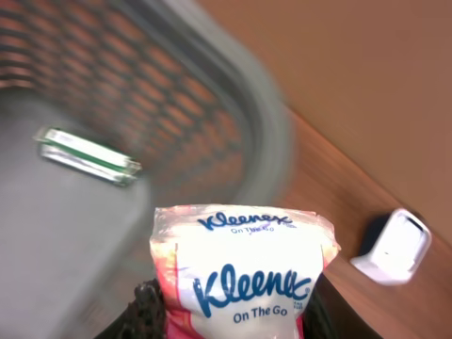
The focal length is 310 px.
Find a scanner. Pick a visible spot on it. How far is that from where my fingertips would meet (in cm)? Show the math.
Where the fingertips would meet: at (239, 278), depth ≈ 9.5 cm
Scanner: at (394, 247), depth ≈ 53.6 cm
Forward = object depth − fingertip depth = 53.6 − 9.5 = 44.1 cm
Right of the fingertips ≈ 26.7 cm
Down from the fingertips ≈ 10.2 cm
Total distance = √(forward² + right² + down²) = √(44.1² + 26.7² + 10.2²) = 52.6 cm
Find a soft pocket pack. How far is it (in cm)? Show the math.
Location: (238, 272)
Edge pixels: (156, 271), (321, 271)
Size in pixels = 321 − 156 = 165 px
True size ≈ 4.0 cm
Depth = focal length × true size / size in pixels = 310 × 4.0 / 165 = 7.5 cm
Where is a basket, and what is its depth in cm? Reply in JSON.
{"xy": [260, 141], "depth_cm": 21.1}
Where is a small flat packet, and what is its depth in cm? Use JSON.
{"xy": [88, 156], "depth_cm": 34.8}
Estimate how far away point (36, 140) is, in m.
0.352
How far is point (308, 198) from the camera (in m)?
0.568
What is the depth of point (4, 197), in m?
0.328
